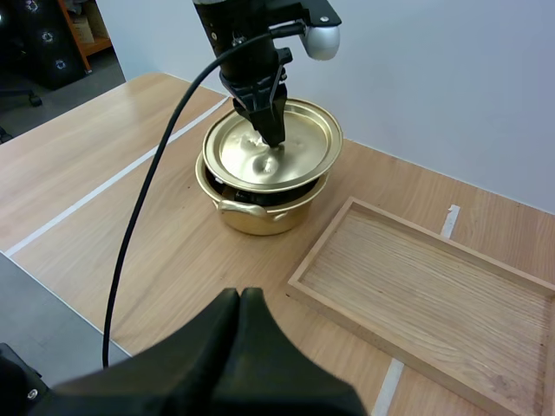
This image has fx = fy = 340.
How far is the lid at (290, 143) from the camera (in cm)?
40.8
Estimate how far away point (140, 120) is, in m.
0.603
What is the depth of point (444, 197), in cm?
48.8
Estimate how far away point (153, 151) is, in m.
0.544
